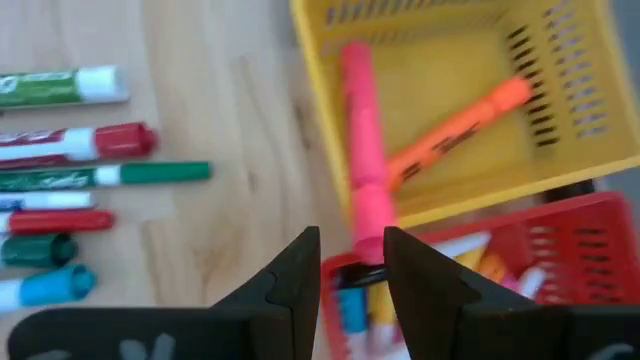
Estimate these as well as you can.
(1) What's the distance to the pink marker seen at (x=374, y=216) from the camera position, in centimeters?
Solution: The pink marker seen at (x=374, y=216) sits about 13.4 centimeters away.
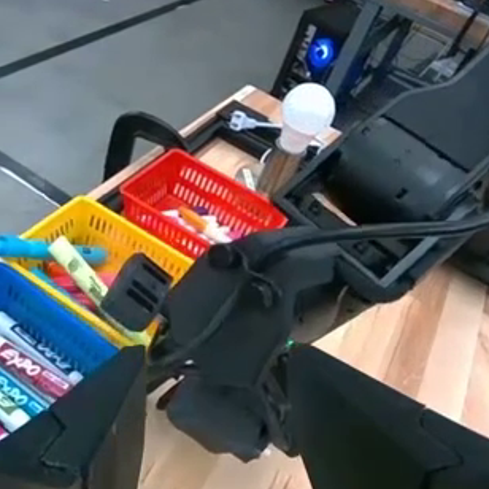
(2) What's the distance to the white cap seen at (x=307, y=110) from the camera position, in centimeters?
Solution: The white cap seen at (x=307, y=110) sits about 56.0 centimeters away.
